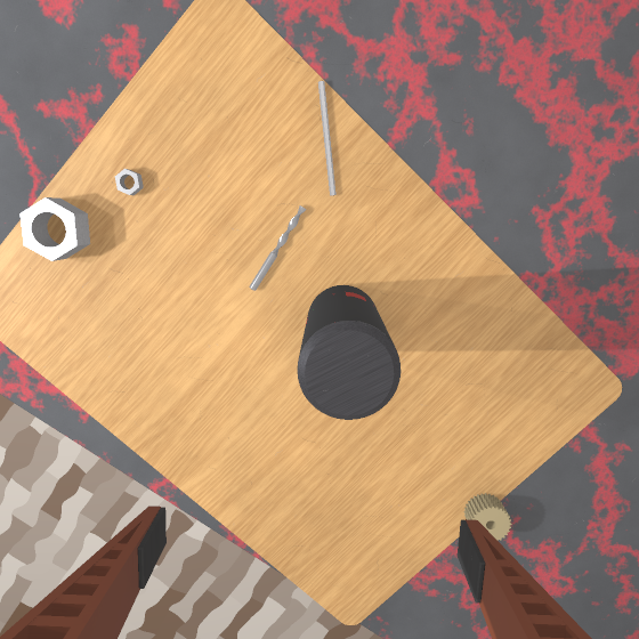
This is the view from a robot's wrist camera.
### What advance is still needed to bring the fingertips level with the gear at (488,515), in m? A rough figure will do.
About 0.20 m.

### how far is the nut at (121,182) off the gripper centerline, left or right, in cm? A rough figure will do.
Roughly 14 cm left.

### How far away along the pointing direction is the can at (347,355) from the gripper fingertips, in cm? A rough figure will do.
Close to 9 cm.

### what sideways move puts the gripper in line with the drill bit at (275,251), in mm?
Best guess: 32 mm left.

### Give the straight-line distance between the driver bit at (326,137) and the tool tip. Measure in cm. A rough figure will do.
The driver bit at (326,137) is 27 cm away.

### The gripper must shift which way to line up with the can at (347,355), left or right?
Right, that's it.

